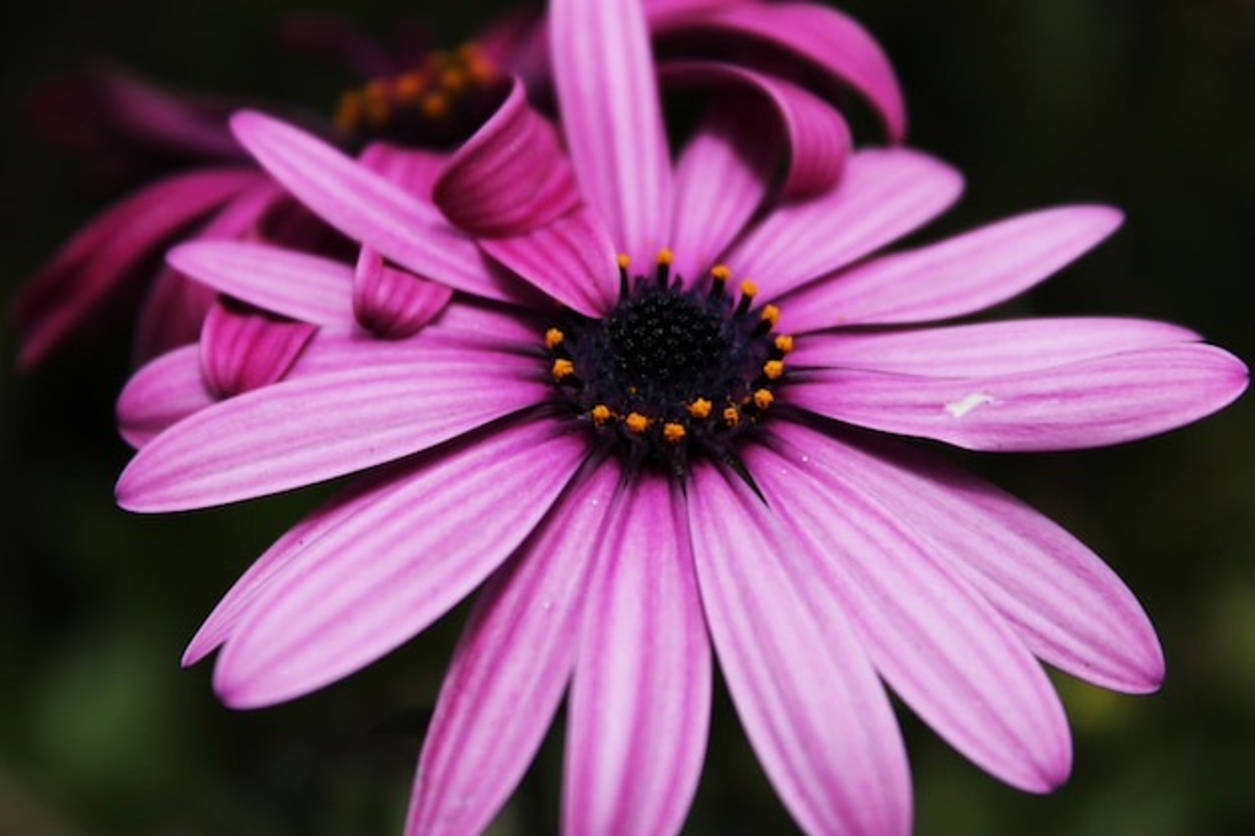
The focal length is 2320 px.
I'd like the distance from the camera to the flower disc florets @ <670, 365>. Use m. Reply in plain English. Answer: Relative to the camera, the flower disc florets @ <670, 365> sits at a depth of 0.146 m.
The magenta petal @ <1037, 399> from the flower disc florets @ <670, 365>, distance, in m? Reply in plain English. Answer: The actual distance between the magenta petal @ <1037, 399> and the flower disc florets @ <670, 365> is close to 0.024 m.
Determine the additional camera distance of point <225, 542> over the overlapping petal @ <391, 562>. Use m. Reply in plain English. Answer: From the viewpoint, point <225, 542> is farther than the overlapping petal @ <391, 562> by approximately 0.069 m.
